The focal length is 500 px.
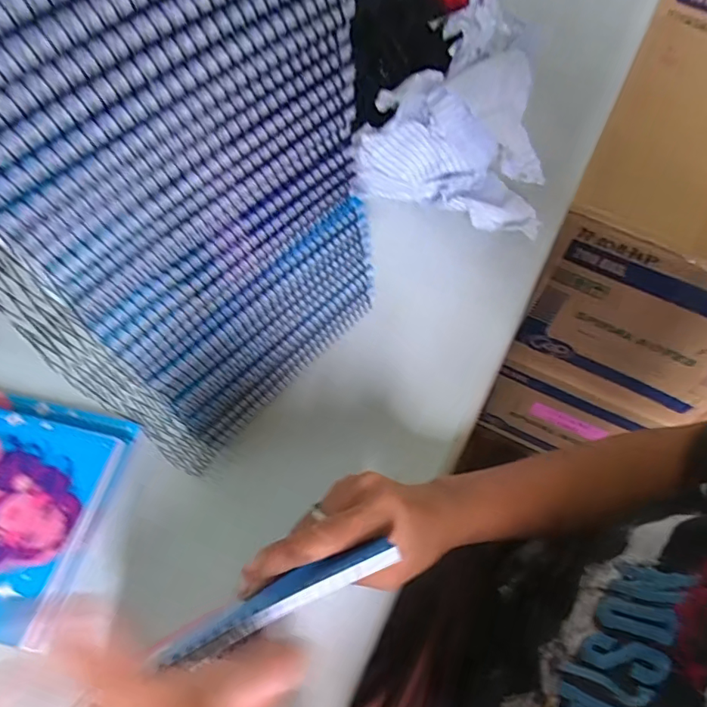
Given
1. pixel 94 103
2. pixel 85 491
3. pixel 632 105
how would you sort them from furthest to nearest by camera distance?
pixel 632 105 > pixel 85 491 > pixel 94 103

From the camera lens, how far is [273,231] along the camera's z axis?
0.33m

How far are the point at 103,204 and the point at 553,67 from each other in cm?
73.9

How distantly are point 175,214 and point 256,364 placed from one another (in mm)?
149

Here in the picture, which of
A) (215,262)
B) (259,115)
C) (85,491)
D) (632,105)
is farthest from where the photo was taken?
(632,105)

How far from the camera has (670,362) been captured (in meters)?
0.68

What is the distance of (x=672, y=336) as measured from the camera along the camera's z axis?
645 millimetres

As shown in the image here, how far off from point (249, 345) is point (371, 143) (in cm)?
21.4

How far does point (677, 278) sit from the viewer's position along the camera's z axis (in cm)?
57.9

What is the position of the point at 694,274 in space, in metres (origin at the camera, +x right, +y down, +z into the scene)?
(0.388, -0.088, 0.566)

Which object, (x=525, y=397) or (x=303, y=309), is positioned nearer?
(x=303, y=309)

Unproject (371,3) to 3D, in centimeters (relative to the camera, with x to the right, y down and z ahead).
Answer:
(1.8, -31.0, 48.3)

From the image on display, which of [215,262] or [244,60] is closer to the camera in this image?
[244,60]

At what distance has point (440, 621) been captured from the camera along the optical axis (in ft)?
1.42

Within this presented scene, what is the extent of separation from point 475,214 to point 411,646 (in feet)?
1.30

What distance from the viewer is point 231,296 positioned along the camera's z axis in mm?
332

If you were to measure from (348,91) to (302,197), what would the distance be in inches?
2.56

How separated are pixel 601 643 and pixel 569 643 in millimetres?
26

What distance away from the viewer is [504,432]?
107.4 cm

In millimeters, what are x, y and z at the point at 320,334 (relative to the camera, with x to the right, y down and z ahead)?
(-27, -14, 432)

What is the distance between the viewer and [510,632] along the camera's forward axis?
0.41m

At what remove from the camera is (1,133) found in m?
0.18

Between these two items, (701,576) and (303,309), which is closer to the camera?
(701,576)
